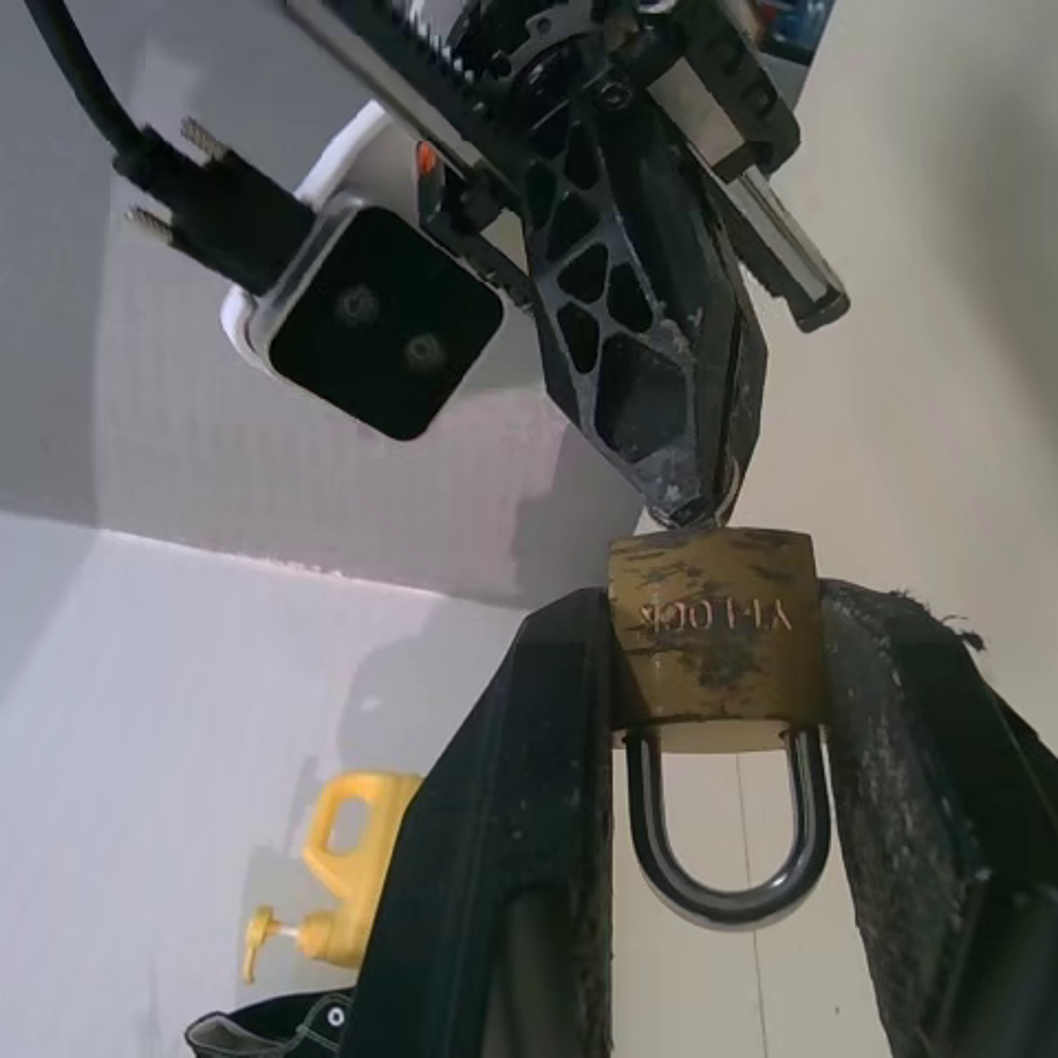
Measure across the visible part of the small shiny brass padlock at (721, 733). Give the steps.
Actual span ≈ 4.1 cm
Endpoints: (714, 529), (728, 925)
Apparent span = sqrt((728 - 714)^2 + (925 - 529)^2) = 396 px
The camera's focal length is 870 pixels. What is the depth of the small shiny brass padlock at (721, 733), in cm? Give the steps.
Depth = focal length * actual span / apparent span = 870 * 4.1 / 396 = 9.0 cm
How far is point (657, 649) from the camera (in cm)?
9.1
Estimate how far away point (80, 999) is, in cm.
54.3
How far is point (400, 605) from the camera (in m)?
0.804
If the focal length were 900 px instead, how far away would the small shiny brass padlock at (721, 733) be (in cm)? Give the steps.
Depth = focal length * actual span / apparent span = 900 * 4.1 / 396 = 9.3 cm
